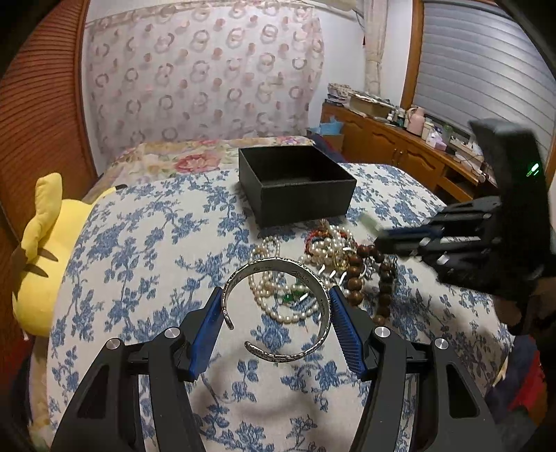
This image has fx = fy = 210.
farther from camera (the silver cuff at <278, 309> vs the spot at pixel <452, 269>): silver cuff at <278, 309>
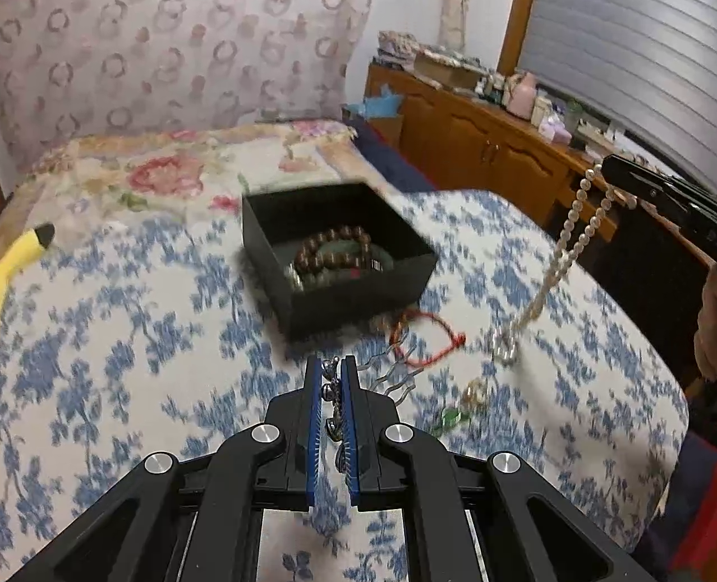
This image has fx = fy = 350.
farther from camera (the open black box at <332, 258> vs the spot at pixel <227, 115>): spot at pixel <227, 115>
